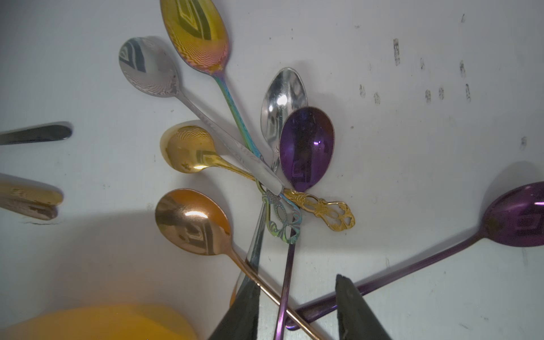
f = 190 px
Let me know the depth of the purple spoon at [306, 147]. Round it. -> 0.13 metres
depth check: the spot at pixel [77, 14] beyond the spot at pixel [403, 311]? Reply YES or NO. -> YES
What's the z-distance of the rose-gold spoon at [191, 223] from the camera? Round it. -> 0.13 metres
